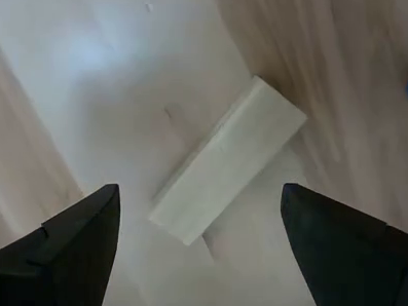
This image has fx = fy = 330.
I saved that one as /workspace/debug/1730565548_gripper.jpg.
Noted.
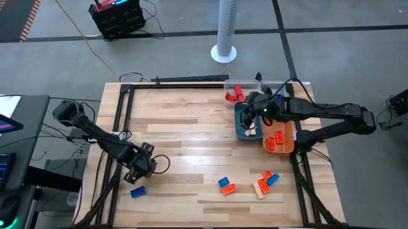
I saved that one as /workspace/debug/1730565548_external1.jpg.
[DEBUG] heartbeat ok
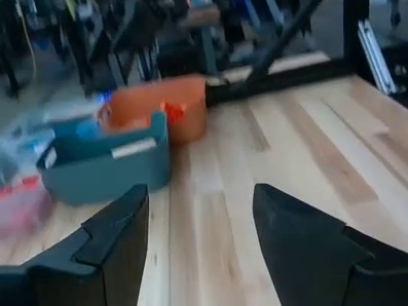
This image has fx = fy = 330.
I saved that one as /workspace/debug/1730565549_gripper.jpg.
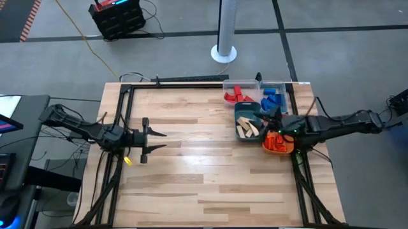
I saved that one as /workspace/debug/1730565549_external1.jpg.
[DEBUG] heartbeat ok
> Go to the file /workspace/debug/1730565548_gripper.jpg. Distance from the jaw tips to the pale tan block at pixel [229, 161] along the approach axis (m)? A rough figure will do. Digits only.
0.04
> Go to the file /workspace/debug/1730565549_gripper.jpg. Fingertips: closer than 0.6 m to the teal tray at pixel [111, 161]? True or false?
True
